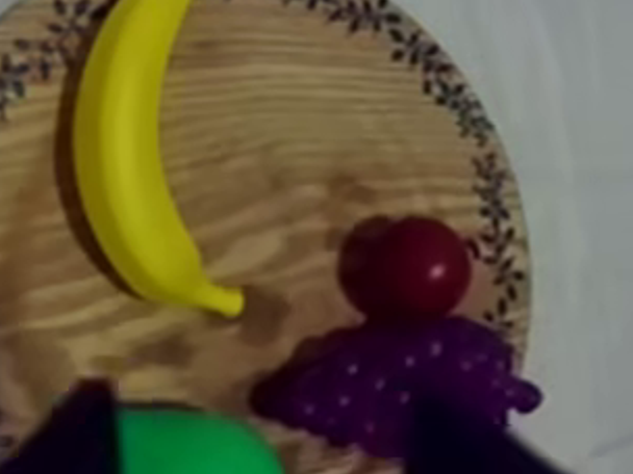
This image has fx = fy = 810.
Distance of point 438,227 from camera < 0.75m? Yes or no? yes
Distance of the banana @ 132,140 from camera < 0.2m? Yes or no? no
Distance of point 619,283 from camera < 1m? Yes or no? yes
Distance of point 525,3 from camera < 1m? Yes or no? yes
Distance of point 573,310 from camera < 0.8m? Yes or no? yes
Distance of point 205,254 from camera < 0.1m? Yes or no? no
